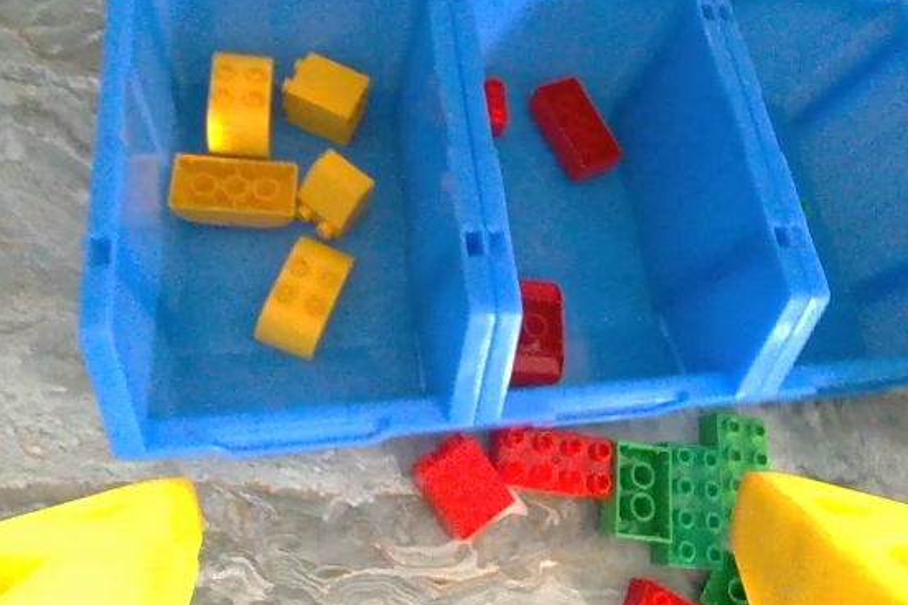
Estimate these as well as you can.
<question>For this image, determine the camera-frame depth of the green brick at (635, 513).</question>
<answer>The green brick at (635, 513) lies at roughly 33.4cm from the camera.</answer>
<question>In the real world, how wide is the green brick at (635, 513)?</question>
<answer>A grasp on the green brick at (635, 513) requires a jaw opening of about 3.0cm.</answer>
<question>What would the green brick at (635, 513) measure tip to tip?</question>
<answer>Physically, the green brick at (635, 513) is about 4.8cm in length.</answer>
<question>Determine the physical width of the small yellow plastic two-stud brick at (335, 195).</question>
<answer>The physical width of the small yellow plastic two-stud brick at (335, 195) comes out to 3.6cm.</answer>
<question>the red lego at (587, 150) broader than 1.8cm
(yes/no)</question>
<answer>Yes</answer>
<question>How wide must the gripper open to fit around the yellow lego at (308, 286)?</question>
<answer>Measured across, the yellow lego at (308, 286) comes to 3.1cm.</answer>
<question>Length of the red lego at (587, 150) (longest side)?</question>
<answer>The longest visible dimension of the red lego at (587, 150) is 6.7cm.</answer>
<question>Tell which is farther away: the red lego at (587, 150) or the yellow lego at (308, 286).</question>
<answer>Given the red lego at (587, 150) and the yellow lego at (308, 286), the farther one from the lens is the red lego.</answer>
